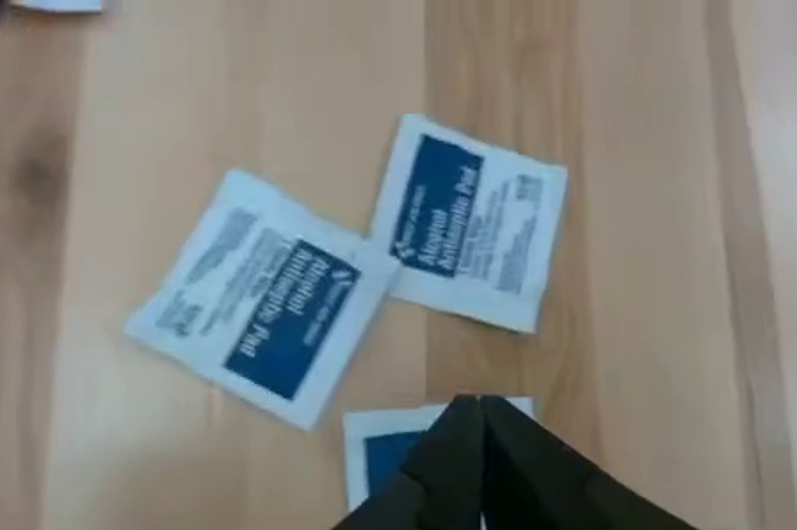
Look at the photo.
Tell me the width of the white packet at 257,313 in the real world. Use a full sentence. To grasp the white packet at 257,313, the gripper must open about 48 millimeters.
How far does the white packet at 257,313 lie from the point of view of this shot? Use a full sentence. The white packet at 257,313 sits 141 millimeters from the camera.
